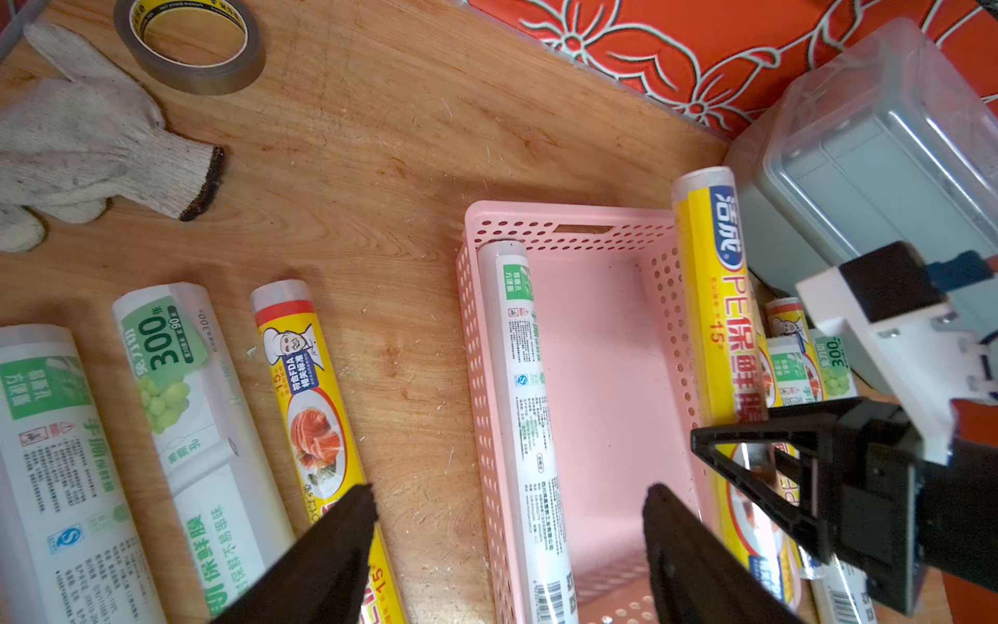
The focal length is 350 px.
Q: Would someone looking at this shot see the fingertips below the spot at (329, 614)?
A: No.
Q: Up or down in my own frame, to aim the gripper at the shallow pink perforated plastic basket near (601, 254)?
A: Down.
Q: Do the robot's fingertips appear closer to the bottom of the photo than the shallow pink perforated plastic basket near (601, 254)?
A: Yes.
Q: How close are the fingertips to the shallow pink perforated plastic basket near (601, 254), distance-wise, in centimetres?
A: About 34.5cm.
